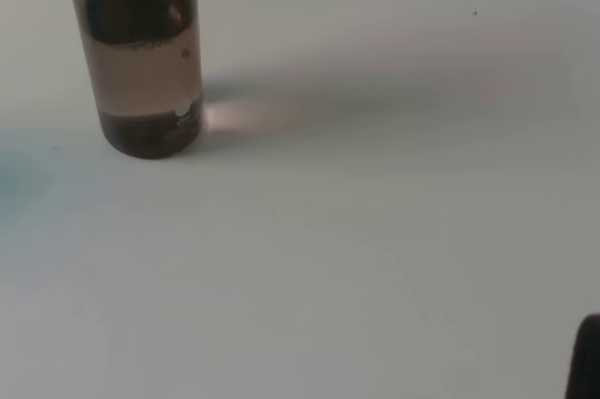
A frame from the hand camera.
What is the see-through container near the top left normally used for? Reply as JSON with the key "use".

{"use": "holding liquid"}

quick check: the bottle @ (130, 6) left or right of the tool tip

That's left.

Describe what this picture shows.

A brownish, see-through bottle-like container stands on a pale, mostly empty surface and casts a soft shadow, with part of a dark object at the lower right edge.

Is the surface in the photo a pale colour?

Yes, it is.

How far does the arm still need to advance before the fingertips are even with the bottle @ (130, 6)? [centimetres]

I'd say 29.6 cm.

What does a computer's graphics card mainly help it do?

Draw images on the screen

